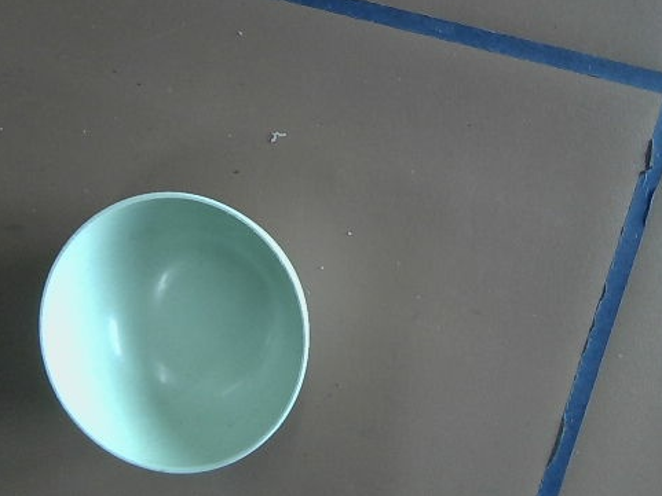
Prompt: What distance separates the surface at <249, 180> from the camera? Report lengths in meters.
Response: 0.350 meters

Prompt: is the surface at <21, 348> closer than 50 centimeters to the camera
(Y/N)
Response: Y

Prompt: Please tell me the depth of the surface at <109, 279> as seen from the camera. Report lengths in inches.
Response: 13.3 inches

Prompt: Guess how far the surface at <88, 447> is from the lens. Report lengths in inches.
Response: 15.0 inches

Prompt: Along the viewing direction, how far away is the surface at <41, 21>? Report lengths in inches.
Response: 14.3 inches

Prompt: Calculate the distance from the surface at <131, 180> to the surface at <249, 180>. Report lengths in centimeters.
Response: 6.9 centimeters

